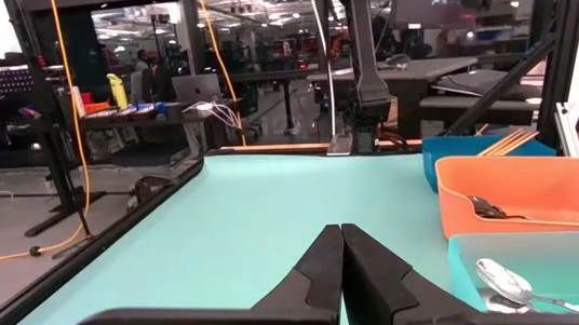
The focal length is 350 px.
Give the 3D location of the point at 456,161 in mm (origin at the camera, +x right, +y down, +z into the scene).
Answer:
(242, -2, 494)

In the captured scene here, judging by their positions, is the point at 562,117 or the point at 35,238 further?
the point at 35,238

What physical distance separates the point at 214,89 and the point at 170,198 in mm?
1877

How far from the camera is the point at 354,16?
0.707 metres

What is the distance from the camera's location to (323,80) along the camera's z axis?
124.2 cm

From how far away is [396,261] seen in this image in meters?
0.076

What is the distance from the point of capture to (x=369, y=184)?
0.636 m

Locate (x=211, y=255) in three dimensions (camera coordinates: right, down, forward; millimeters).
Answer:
(-106, 126, 473)

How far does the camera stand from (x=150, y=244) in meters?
0.512

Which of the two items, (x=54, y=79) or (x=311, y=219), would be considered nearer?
(x=311, y=219)

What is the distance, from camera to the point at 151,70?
2.949m

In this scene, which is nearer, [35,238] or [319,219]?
[319,219]

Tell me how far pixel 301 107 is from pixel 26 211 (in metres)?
2.647

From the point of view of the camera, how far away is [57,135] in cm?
249.1

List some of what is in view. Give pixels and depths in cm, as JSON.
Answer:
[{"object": "laptop", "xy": [200, 85], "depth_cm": 242.8}]

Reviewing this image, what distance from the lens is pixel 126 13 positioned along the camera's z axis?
3532 mm

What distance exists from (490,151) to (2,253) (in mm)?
2814

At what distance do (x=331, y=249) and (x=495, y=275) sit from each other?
0.297 m
